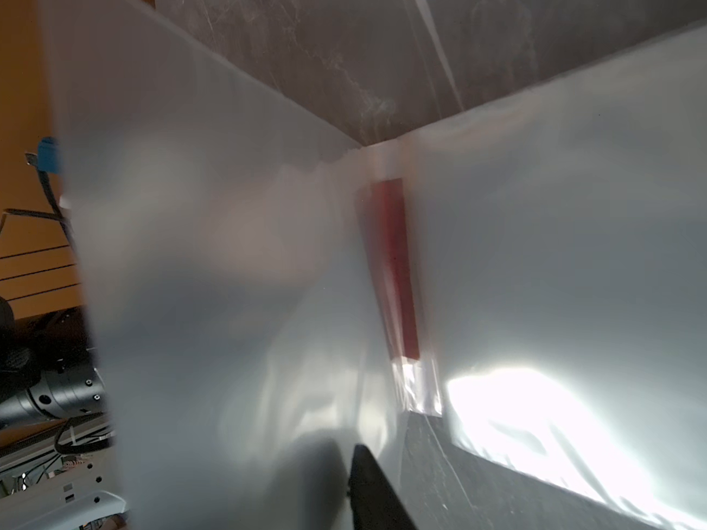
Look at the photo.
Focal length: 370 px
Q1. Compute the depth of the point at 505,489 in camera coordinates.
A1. It's roughly 209 mm from the lens.

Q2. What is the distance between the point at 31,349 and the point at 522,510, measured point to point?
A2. About 261 mm, straight-line.

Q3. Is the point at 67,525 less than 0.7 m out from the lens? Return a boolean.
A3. true

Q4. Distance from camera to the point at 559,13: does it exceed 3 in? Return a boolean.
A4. true

